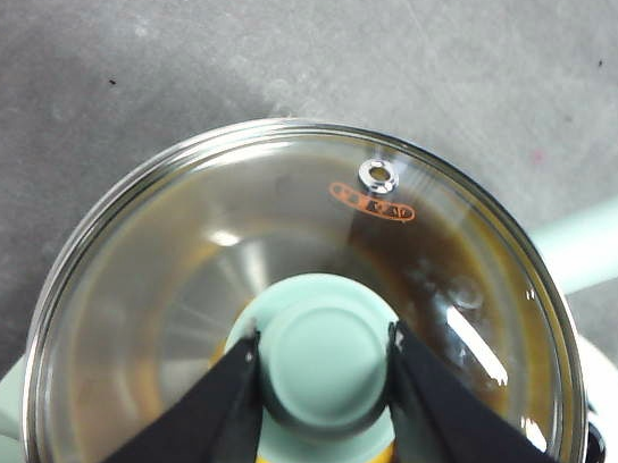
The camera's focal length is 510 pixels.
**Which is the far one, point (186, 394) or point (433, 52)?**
point (433, 52)

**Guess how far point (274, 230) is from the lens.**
164 millimeters

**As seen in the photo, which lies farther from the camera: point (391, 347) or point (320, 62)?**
point (320, 62)

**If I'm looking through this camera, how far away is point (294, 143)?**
164 millimeters

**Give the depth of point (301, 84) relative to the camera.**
327 millimeters

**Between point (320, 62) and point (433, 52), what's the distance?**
77 millimeters

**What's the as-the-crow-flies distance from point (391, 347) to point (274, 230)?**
66 millimeters

